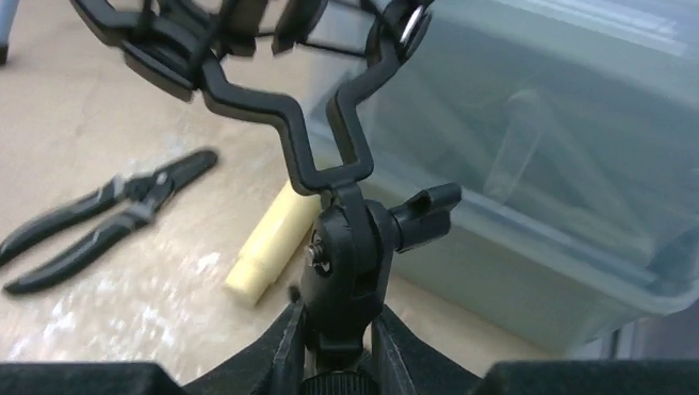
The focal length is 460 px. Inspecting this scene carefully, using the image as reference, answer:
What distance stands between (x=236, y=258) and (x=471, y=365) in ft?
0.574

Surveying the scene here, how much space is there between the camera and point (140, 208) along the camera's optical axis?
0.343m

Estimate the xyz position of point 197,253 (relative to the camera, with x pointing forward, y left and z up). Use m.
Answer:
(0.332, 0.110, -0.041)

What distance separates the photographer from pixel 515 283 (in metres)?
0.247

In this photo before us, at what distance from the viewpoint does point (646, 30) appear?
0.155 m

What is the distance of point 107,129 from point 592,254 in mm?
393

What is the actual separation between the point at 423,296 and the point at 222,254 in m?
0.146

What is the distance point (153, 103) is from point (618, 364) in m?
0.457

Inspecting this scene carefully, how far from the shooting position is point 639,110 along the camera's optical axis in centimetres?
16.8

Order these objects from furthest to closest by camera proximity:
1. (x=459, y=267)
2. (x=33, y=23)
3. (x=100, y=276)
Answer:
(x=33, y=23) → (x=100, y=276) → (x=459, y=267)

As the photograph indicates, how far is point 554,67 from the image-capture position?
173mm

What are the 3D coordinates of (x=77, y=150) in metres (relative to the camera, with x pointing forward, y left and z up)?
(0.391, 0.233, 0.040)

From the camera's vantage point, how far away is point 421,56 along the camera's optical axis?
193 millimetres

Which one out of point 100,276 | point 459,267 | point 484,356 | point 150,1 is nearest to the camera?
point 150,1

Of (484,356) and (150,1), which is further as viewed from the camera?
(484,356)

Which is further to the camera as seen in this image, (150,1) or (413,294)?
(413,294)

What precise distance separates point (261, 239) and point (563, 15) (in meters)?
0.215

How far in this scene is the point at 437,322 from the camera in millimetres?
306

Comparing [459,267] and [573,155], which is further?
[459,267]

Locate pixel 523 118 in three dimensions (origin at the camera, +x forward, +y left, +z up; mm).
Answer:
(188, -71, 32)

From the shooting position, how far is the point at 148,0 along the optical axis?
10.4 centimetres

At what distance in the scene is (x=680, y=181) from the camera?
0.576 feet

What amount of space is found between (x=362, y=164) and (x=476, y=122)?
103mm
